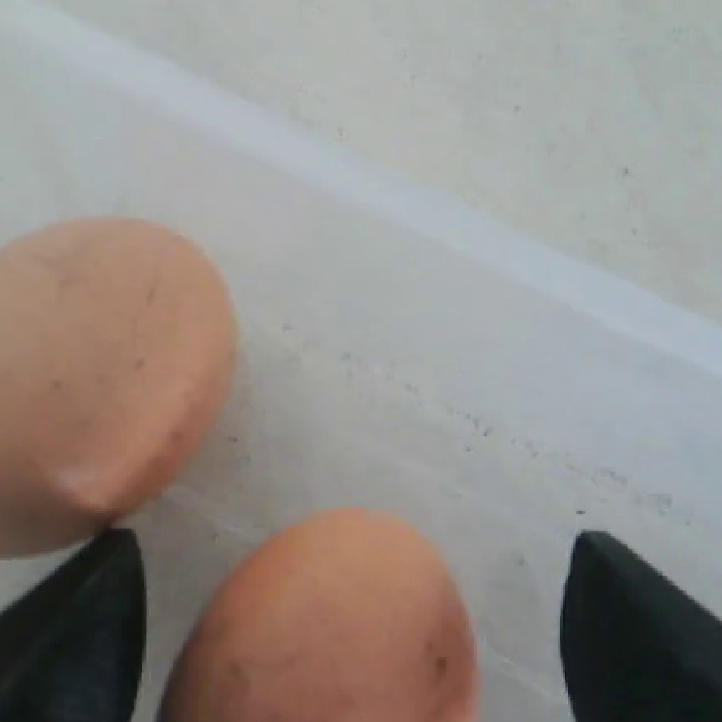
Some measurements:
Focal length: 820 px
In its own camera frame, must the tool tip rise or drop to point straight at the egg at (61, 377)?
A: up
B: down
A
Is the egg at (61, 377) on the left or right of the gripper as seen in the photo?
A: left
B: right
A
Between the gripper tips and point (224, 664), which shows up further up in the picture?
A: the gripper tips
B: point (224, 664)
A
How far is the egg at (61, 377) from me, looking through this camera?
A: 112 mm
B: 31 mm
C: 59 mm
A
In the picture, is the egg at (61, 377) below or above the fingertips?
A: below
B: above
B
